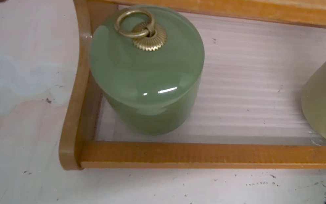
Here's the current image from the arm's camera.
[INFO] true distance the sage canister at (143, 81) to point (55, 24) (m): 0.184
[INFO] the sage canister at (143, 81) z distance from camera (m): 0.142
[INFO] point (66, 119) camera distance (m): 0.193
[INFO] point (98, 132) depth (from camera) (m): 0.229
